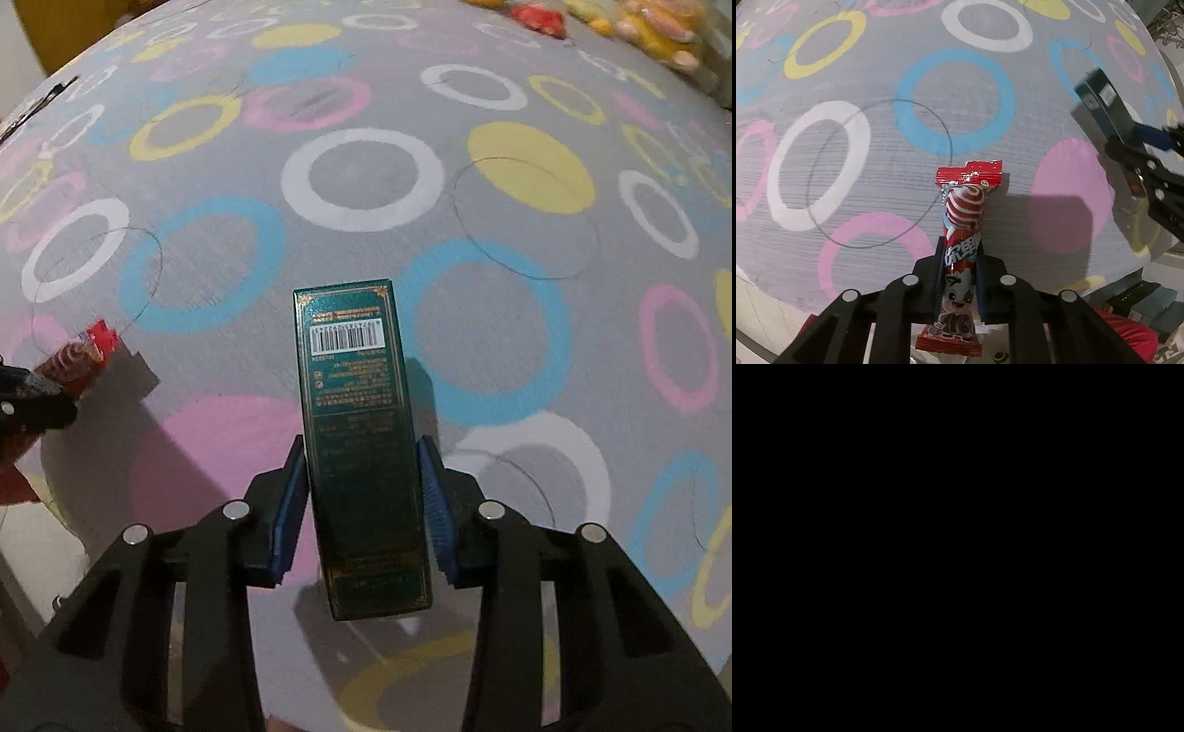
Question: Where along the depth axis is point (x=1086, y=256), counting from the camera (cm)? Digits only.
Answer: 15.3

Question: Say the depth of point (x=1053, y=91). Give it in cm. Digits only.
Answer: 16.6

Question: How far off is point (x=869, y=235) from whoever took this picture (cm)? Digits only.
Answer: 12.8

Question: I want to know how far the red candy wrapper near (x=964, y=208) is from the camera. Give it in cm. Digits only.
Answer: 10.1

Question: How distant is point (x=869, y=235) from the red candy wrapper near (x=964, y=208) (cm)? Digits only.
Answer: 7.7

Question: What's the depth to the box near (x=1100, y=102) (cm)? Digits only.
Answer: 12.0

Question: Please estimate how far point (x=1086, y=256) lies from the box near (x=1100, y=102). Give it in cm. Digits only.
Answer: 14.0

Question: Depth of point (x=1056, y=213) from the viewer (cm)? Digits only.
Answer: 15.1

